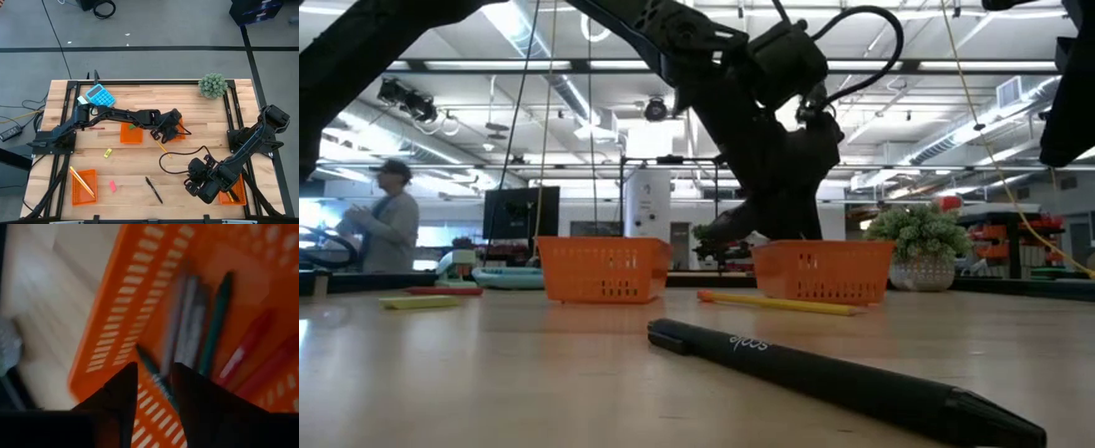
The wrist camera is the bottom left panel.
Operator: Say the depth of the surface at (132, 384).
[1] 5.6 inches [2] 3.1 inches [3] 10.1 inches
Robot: 2
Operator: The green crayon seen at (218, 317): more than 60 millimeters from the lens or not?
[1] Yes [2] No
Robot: 1
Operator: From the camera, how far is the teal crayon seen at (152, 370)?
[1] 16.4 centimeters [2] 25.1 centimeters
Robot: 1
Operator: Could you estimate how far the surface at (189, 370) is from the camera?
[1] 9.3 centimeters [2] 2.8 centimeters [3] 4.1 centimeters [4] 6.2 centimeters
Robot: 1
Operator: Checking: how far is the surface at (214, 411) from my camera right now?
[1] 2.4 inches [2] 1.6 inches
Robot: 1
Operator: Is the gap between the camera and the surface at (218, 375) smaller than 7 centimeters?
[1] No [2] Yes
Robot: 1
